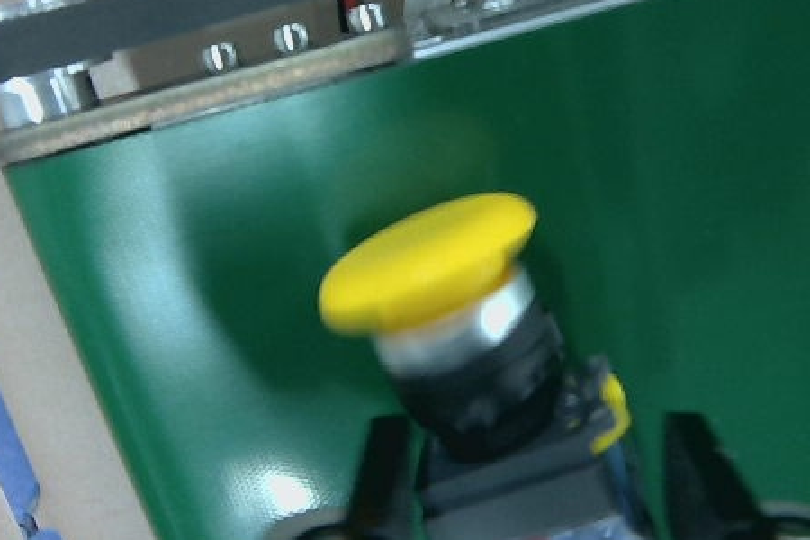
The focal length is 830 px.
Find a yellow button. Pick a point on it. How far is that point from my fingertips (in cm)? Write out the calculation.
Where the fingertips would meet: at (534, 463), depth ≈ 16.0 cm
Yellow button: at (438, 260), depth ≈ 14.1 cm
Forward = object depth - fingertip depth = 14.1 - 16.0 = -1.9 cm
Right of the fingertips ≈ -1.8 cm
Down from the fingertips ≈ -4.1 cm
Distance = √(forward² + right² + down²) = √((-1.9)² + (-1.8)² + (-4.1)²) = 4.9 cm
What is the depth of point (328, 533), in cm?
11.2
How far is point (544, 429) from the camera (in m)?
0.148
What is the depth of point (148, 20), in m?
0.152
